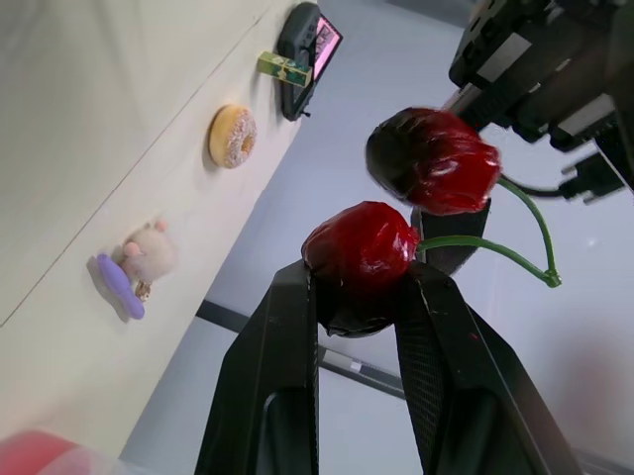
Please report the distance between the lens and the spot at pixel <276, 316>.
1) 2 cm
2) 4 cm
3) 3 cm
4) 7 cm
4)
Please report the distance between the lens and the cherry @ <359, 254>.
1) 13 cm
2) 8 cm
2)
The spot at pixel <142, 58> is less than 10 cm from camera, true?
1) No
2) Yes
1)
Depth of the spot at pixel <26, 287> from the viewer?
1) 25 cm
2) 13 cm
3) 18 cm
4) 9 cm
1)
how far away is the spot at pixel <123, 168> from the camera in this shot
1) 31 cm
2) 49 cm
1)
